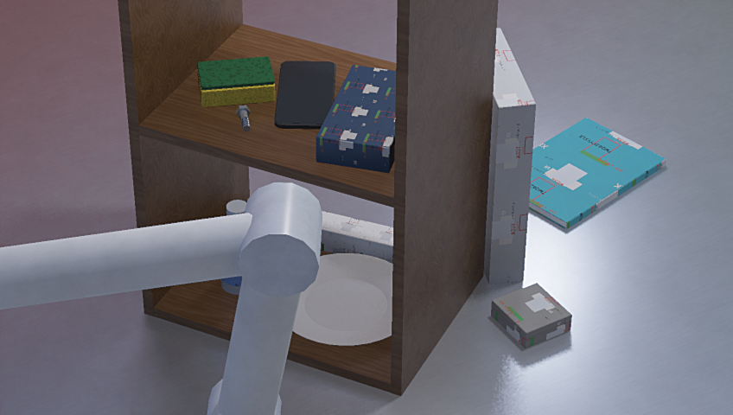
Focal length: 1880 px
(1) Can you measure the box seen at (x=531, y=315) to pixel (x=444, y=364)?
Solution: 0.14 metres
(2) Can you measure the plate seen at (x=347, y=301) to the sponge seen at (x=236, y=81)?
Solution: 0.36 metres
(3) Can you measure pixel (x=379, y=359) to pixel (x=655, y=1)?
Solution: 1.09 metres
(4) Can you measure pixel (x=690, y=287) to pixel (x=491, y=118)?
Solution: 0.40 metres
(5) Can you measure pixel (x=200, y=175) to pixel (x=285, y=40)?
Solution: 0.22 metres
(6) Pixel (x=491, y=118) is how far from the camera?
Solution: 2.51 metres
